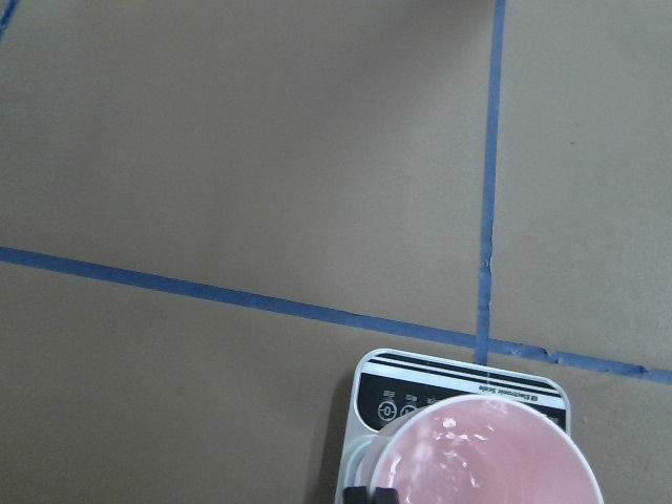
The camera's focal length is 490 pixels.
Input: For the log: distance between pixel [50, 164] and pixel [568, 230]?
A) 1127 millimetres
B) 395 millimetres
C) 560 millimetres
D) 795 millimetres
Output: B
Input: What distance is pixel [50, 164] from the camera at?
A) 345 millimetres
B) 988 millimetres
C) 204 millimetres
D) 584 millimetres
Output: A
Input: Is pixel [630, 192] nearer the camera than pixel [108, 282], or is it the reverse?
A) pixel [630, 192]
B) pixel [108, 282]
Output: B
Input: Is the distance from the camera to pixel [477, 426] smaller than the distance from the camera to pixel [164, 91]?
A) No
B) Yes
Output: B
Input: Determine the distance from pixel [108, 282] to pixel [630, 192].
A) 193 millimetres
B) 89 millimetres
C) 418 millimetres
Output: C
Input: If I'm looking through this camera, how far away is pixel [333, 232]?
A) 362 millimetres
B) 1404 millimetres
C) 184 millimetres
D) 713 millimetres
Output: A
Input: the depth at pixel [568, 230]?
A) 394 millimetres
B) 838 millimetres
Output: A
Input: How much is the distance from pixel [333, 232] to pixel [164, 91]?
A) 170 millimetres
B) 519 millimetres
C) 297 millimetres
Output: A
